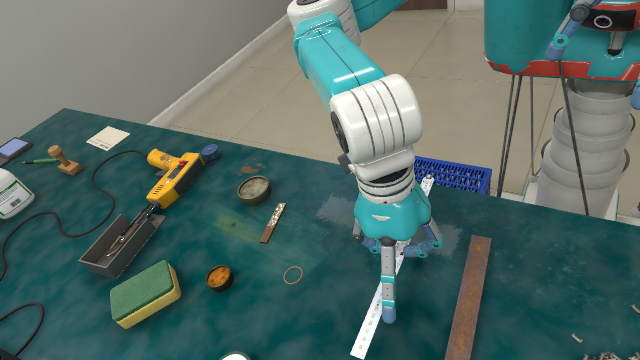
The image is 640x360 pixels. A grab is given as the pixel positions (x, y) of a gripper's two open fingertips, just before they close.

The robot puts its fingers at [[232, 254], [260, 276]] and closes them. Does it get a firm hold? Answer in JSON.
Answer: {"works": false, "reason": "misses"}

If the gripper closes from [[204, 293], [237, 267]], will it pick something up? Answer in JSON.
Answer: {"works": true}

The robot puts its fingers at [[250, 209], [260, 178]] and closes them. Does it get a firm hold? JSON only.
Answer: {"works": true}

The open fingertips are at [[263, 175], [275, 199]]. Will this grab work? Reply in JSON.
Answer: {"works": false, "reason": "slips"}

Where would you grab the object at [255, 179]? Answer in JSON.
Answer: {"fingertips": [[235, 203], [275, 183]]}

